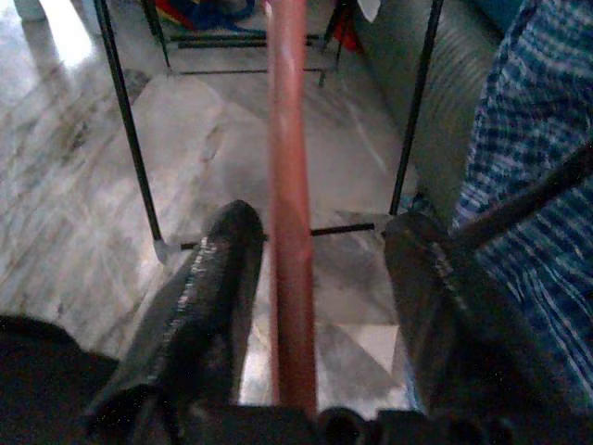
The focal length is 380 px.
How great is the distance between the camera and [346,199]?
1.00 m

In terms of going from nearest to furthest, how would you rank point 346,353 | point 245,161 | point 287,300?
point 287,300
point 346,353
point 245,161

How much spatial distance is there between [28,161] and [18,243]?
238mm

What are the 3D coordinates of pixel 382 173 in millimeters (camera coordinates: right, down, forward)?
(237, -121, 1052)

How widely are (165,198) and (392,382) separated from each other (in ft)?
2.22

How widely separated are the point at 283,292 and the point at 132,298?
810mm

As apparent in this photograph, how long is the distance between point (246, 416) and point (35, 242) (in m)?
0.98

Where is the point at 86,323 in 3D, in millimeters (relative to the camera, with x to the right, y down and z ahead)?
(-434, 219, 769)

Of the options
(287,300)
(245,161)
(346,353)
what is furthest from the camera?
(245,161)

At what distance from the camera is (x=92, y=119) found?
1.05 meters

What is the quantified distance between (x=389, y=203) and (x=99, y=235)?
0.72 m

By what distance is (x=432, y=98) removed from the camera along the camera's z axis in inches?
31.33

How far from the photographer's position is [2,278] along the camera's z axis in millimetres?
797

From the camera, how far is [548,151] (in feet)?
0.91

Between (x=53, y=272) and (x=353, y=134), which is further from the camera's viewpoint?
(x=353, y=134)

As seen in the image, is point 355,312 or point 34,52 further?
point 34,52

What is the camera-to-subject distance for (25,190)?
2.983 feet

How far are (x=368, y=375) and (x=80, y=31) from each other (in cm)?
136.4

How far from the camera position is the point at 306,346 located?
8.7 cm

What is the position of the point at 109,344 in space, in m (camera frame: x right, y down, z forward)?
(-0.378, 0.257, 0.753)

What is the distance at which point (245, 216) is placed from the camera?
0.10 meters

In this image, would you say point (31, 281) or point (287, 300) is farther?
point (31, 281)

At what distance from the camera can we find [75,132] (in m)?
1.02
